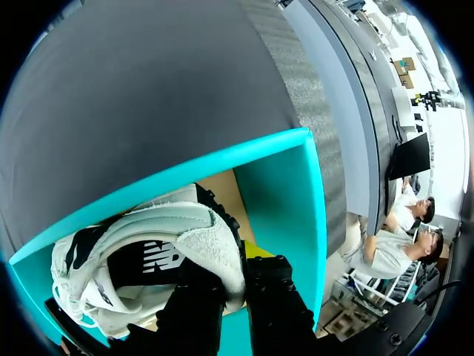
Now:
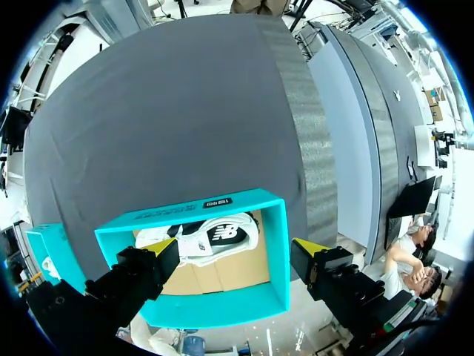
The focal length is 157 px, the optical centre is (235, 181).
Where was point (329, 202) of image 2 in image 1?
[334, 164]
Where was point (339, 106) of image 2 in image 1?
[313, 62]
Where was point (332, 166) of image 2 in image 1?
[329, 114]
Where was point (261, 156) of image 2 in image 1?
[225, 93]
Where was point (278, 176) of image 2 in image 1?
[260, 124]
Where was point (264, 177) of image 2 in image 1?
[236, 127]
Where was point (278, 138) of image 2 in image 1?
[249, 69]
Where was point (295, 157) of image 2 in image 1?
[281, 96]
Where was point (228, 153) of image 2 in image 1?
[168, 94]
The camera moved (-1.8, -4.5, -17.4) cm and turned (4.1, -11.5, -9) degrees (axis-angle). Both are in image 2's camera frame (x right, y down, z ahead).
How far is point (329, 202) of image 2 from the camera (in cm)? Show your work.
Match in image 1: (334, 164)
Lens distortion: too large to triangulate
Depth by eye ≈ 41.6 cm
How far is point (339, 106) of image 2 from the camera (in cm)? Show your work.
Match in image 1: (313, 62)
Lens distortion: too large to triangulate
Depth by eye ≈ 59.9 cm
